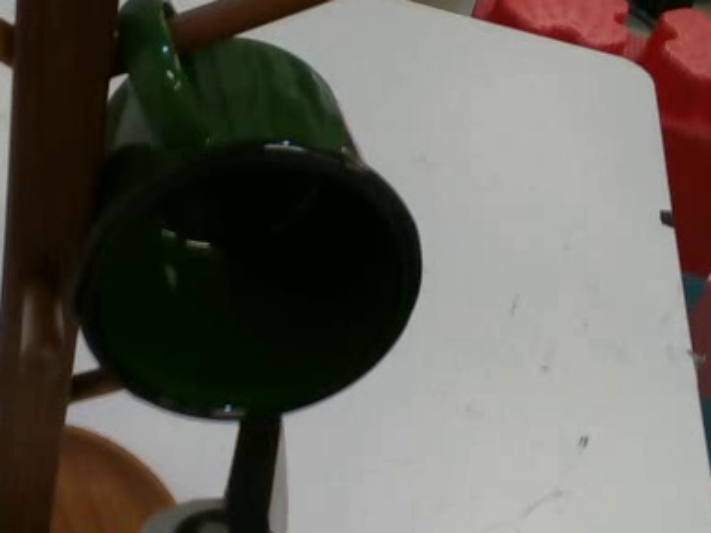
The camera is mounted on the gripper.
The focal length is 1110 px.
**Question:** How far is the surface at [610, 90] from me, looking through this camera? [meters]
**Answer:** 0.860 m.

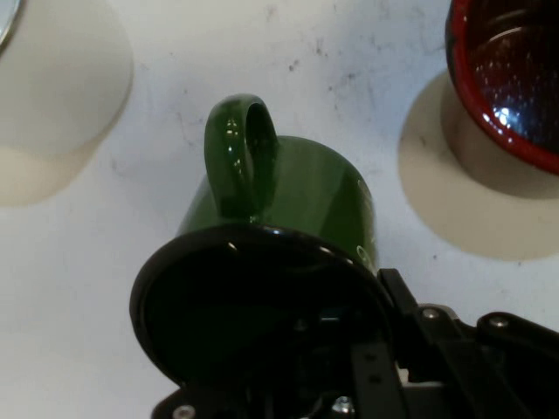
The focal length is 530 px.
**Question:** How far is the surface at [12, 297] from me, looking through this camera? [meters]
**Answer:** 0.294 m.

